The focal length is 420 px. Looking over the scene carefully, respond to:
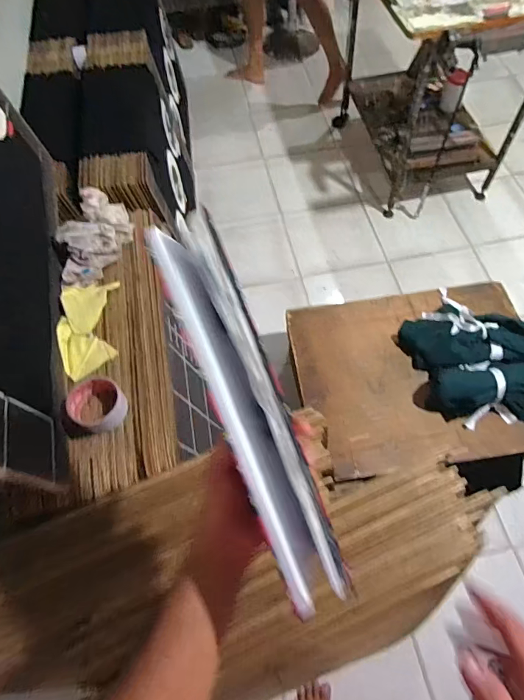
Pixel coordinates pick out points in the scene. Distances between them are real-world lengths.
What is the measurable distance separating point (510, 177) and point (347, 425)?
174.7 centimetres

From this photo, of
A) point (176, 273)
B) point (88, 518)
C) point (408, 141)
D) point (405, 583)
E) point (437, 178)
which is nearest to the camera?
point (176, 273)

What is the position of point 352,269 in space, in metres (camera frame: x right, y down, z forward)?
(0.414, -0.364, 1.896)

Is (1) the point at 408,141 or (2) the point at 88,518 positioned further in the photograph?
(1) the point at 408,141

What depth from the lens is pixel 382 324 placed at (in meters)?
1.430

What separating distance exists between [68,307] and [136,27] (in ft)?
5.383

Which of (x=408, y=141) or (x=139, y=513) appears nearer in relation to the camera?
(x=139, y=513)

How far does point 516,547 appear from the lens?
1290 mm

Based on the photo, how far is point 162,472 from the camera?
0.664 meters

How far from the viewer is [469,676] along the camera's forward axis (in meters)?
0.304

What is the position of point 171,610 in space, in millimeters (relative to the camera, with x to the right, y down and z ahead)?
(-77, 221, 349)

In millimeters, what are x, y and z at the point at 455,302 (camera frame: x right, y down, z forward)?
(675, -163, 1421)

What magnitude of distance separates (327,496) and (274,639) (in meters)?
0.207

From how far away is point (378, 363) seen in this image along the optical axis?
1361mm

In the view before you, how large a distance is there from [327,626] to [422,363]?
0.948m

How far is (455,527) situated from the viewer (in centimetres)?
61.4

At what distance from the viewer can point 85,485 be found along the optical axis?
2.151 feet

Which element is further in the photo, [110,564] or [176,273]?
[110,564]

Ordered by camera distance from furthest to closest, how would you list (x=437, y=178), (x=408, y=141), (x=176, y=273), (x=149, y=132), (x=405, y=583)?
1. (x=437, y=178)
2. (x=408, y=141)
3. (x=149, y=132)
4. (x=405, y=583)
5. (x=176, y=273)

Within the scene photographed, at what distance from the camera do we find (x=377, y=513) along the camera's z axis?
2.040ft

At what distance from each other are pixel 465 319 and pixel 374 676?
3.589 ft

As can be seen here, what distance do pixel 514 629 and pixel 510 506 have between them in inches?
47.86

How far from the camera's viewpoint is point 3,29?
59.74 inches
